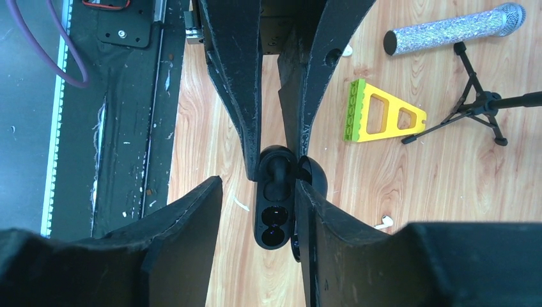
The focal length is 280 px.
Input: Please say whether the yellow block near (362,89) lies to the right of the robot's hand. Answer yes or no.
Output: Yes
Input: How much further along its pointing direction must the tool tip go to reach the level of the yellow block, in millimeters?
Output: 258 mm
